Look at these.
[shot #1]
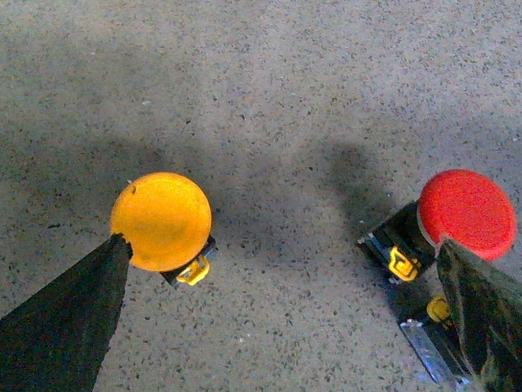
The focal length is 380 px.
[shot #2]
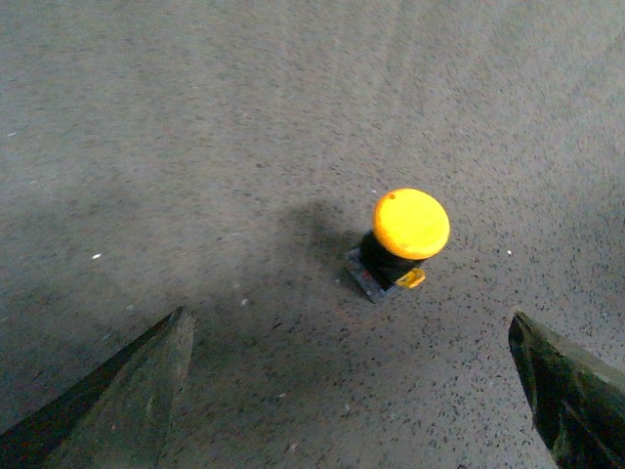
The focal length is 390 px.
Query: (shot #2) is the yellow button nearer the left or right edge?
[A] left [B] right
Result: [B] right
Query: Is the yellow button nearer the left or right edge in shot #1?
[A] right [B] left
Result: [B] left
